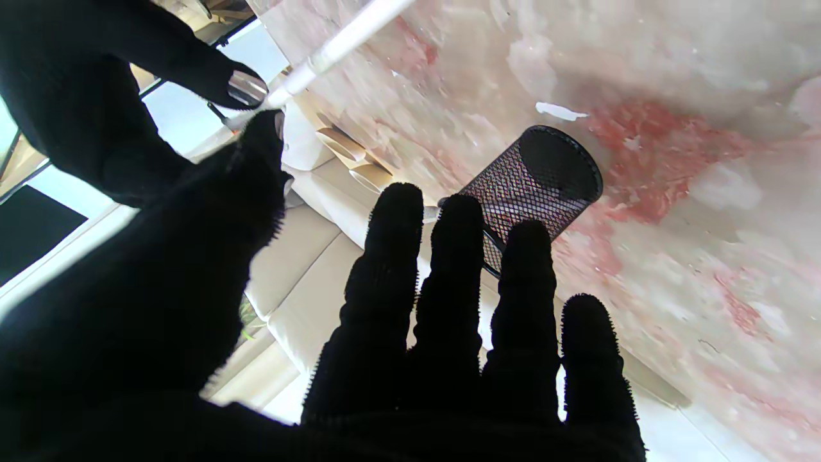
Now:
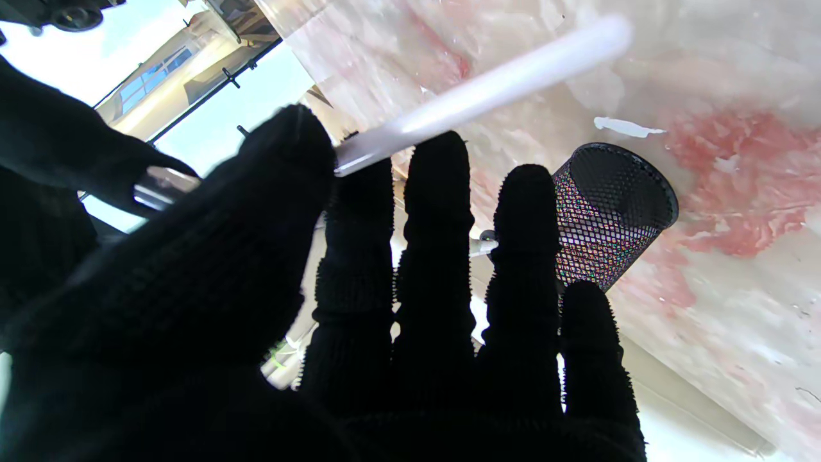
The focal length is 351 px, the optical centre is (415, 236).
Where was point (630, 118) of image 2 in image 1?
[562, 103]
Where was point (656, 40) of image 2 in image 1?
[576, 38]
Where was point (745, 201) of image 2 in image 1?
[648, 174]
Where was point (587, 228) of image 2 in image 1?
[528, 198]
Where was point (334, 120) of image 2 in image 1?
[308, 103]
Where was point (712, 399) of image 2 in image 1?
[641, 361]
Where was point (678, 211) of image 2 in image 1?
[602, 185]
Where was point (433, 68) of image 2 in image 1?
[403, 53]
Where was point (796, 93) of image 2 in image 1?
[673, 84]
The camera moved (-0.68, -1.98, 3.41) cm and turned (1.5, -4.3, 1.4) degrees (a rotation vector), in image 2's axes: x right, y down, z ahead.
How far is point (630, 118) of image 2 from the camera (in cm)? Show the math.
In image 1: (562, 103)
Lens distortion: small
Without the rotation = (562, 103) rotated by (-1.5, 4.3, -1.4) degrees = (589, 105)
Shift in x = 589 - 630 = -41 px
Pixels from centre = 589 - 415 = 174 px
Depth = (focal length · move right - pixels from centre · move ahead) / shift = (351 · (-0.68) - 174 · 3.41) / (-41) = (-238.68 - 593.34) / (-41) = -832.02 / (-41) = 20.3 cm
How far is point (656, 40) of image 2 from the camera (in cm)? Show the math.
In image 1: (576, 38)
Lens distortion: small
Without the rotation = (576, 38) rotated by (-1.5, 4.3, -1.4) degrees = (601, 39)
Shift in x = 601 - 656 = -55 px
Pixels from centre = 601 - 415 = 186 px
Depth = (focal length · move right - pixels from centre · move ahead) / shift = (351 · (-0.68) - 186 · 3.41) / (-55) = (-238.68 - 634.26) / (-55) = -872.94 / (-55) = 15.9 cm
